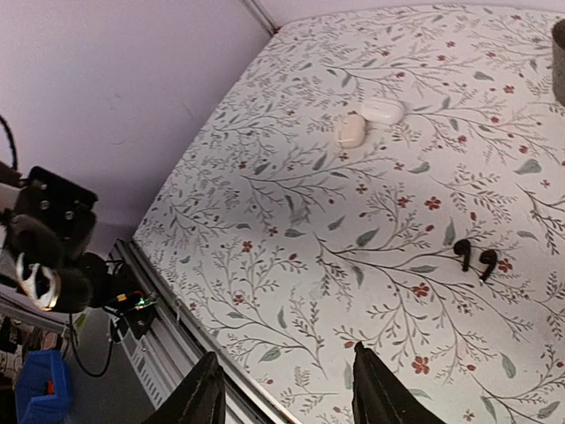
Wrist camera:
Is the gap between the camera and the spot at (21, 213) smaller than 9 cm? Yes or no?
No

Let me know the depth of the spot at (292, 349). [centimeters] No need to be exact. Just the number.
31

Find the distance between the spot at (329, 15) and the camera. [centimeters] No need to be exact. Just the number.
63

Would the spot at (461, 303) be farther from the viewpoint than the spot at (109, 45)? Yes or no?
No

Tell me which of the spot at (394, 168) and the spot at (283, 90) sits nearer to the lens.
spot at (394, 168)

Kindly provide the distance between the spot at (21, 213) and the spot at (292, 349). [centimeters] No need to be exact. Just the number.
29

